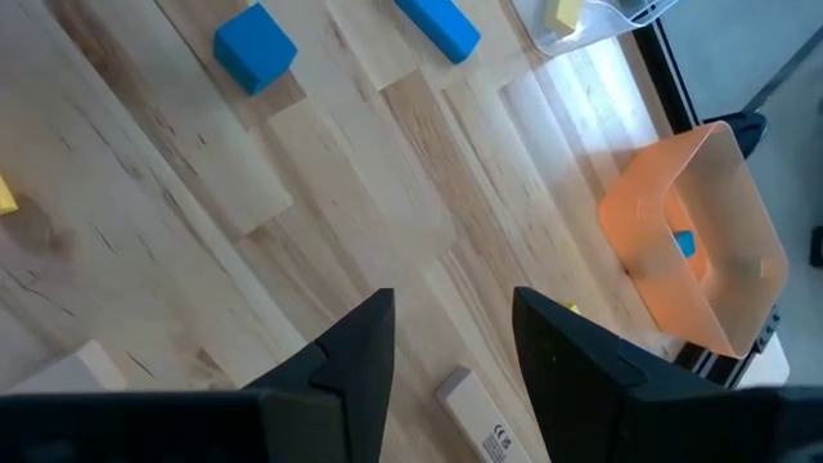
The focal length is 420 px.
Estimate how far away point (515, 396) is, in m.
0.335
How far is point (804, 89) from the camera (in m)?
2.551
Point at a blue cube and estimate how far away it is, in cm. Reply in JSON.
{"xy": [255, 50], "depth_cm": 21.8}
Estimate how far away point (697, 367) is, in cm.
42.6
